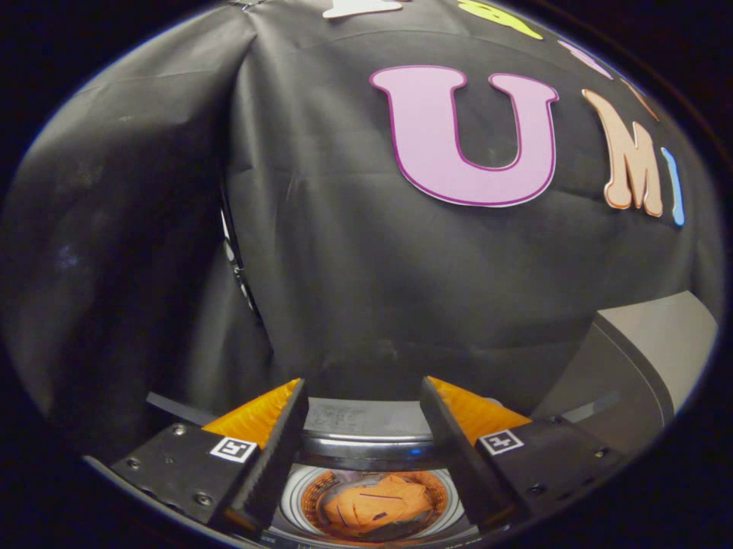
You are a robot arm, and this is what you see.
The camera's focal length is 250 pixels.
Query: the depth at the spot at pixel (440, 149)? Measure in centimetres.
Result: 23.4 centimetres
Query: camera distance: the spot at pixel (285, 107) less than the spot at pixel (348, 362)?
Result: yes
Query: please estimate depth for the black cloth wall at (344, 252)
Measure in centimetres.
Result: 30.2 centimetres
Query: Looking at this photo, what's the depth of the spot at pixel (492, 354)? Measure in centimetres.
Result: 32.5 centimetres
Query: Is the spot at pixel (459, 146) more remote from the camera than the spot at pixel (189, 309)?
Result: no
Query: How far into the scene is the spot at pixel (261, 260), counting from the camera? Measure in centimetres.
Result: 30.5 centimetres
